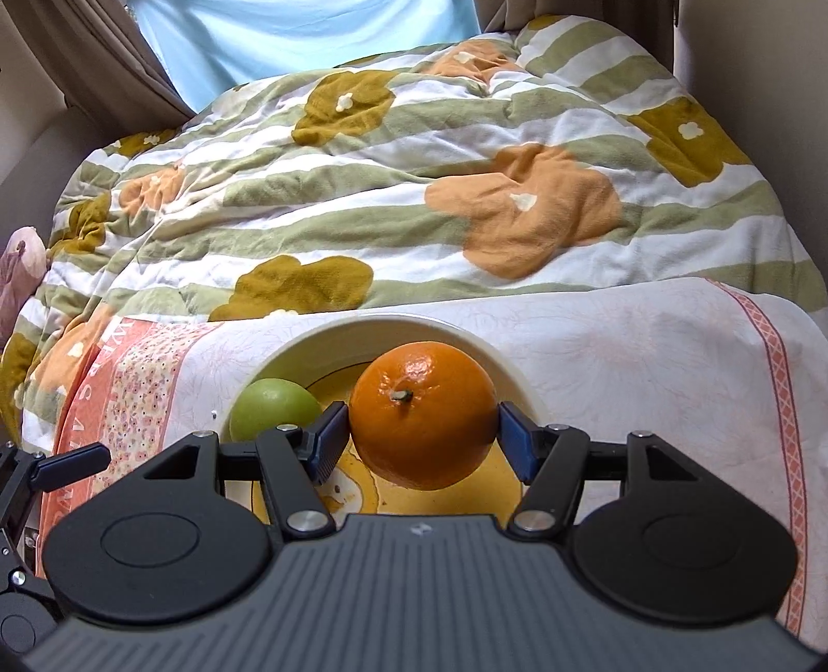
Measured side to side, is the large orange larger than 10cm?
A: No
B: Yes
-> A
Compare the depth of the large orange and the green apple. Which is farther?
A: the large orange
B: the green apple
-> B
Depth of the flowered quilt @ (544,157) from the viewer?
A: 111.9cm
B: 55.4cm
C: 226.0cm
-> B
